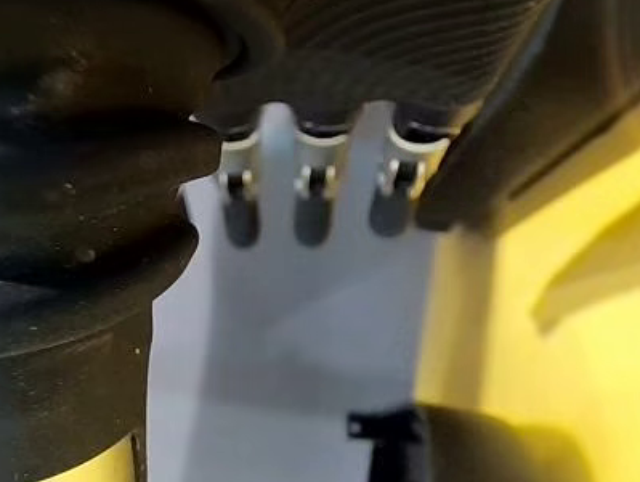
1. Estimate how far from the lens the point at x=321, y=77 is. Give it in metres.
approximately 0.085 m
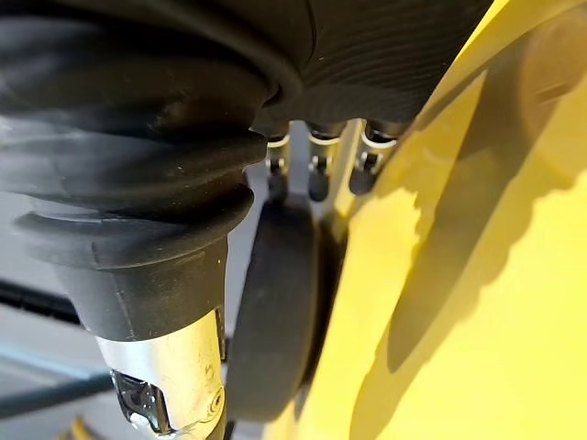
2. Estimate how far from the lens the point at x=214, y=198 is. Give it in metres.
approximately 0.062 m
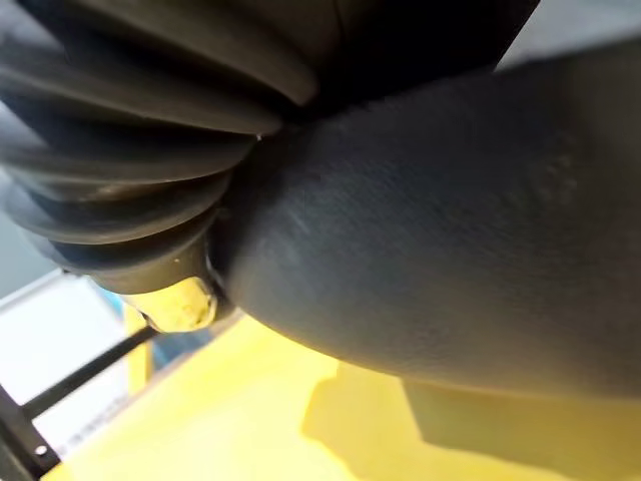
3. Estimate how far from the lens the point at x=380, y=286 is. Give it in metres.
approximately 0.062 m
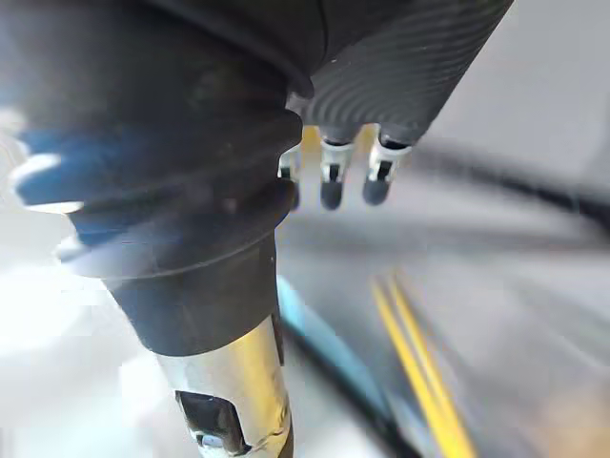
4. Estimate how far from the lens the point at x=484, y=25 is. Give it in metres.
approximately 0.064 m
